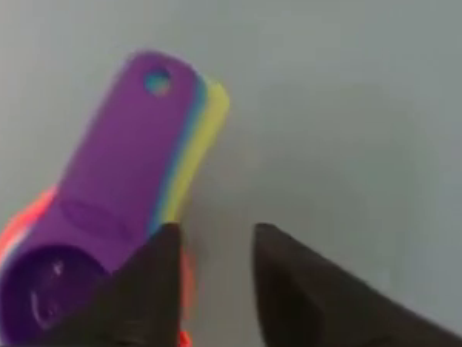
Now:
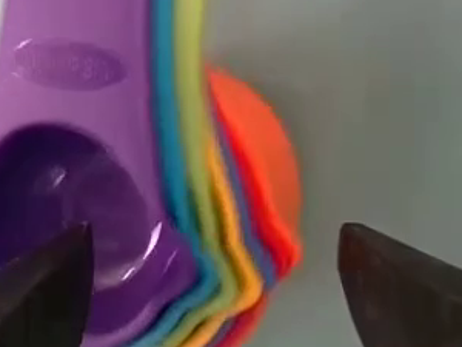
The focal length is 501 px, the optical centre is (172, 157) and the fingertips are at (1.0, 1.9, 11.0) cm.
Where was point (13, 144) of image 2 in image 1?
[41, 252]
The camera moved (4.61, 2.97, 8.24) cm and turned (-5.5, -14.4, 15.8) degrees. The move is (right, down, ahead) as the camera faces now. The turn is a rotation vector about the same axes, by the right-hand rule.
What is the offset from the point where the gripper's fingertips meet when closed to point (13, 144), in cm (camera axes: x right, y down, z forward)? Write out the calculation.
Match in image 1: (41, 252)
Lens distortion: small
Without the rotation = (41, 252) rotated by (5.5, 14.4, -15.8) degrees = (192, 215)
Parallax in x = 192 - 13 = 179 px
Pixels from centre = 192 - 172 = 20 px
Depth = (focal length * move right - pixels from centre * move ahead) / parallax = (501 * 4.61 - 20 * 8.24) / 179 = (2309.61 - 164.8) / 179 = 2144.81 / 179 = 12.0 cm
Right of the camera = (x - centre x) * depth / focal length = (13 - 172) * 12.0 / 501 = -3.8 cm
Down from the camera = (y - centre y) * depth / focal length = (144 - 157) * 12.0 / 501 = -0.3 cm
Offset = (right, down, depth) - fingertips = (-3.8, -0.3, 12.0) - (1.0, 1.9, 11.0) = (-4.8, -2.2, 1.0) cm
Between the fingers? no
